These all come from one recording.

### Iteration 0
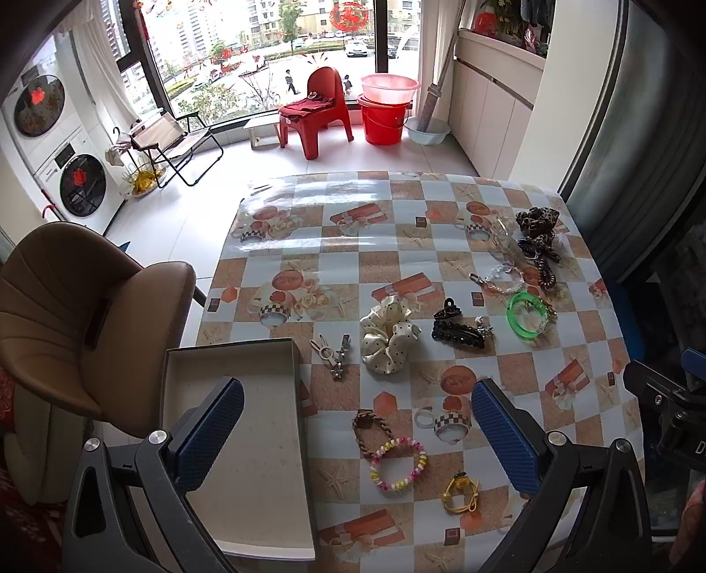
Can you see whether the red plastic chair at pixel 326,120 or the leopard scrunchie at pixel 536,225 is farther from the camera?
The red plastic chair.

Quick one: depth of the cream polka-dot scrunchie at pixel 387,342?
36.1 cm.

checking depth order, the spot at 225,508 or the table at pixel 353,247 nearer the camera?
The spot at 225,508.


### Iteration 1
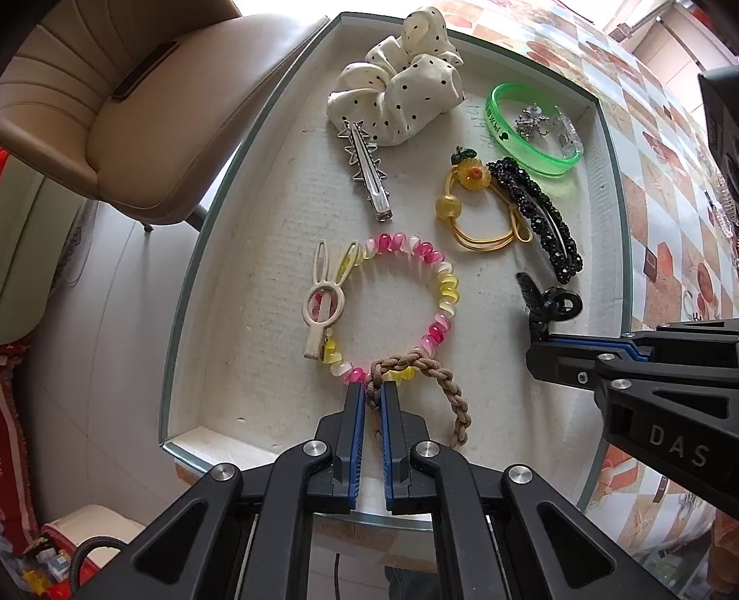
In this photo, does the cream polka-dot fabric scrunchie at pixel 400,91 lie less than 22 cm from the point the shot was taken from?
Yes.

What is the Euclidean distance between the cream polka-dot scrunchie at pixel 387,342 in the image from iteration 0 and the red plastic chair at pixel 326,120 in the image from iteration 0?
162.4 cm.

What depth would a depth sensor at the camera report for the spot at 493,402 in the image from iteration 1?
13.6 cm.

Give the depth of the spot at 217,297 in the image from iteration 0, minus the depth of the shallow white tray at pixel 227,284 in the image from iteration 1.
28.9 cm.

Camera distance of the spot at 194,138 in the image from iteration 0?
149.9 cm.

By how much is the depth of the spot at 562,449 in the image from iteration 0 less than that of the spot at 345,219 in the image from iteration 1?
9.1 cm.

